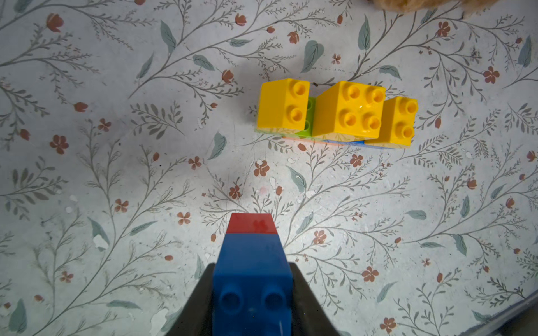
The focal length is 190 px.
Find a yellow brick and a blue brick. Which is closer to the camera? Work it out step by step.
Yellow brick: at (350, 104), depth: about 12.4 cm
Blue brick: at (253, 279), depth: about 7.2 cm
Depths: 7.2 < 12.4
Closer to the camera: blue brick
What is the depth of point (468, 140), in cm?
20.1
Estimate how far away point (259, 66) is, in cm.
18.4
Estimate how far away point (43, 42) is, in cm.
17.2
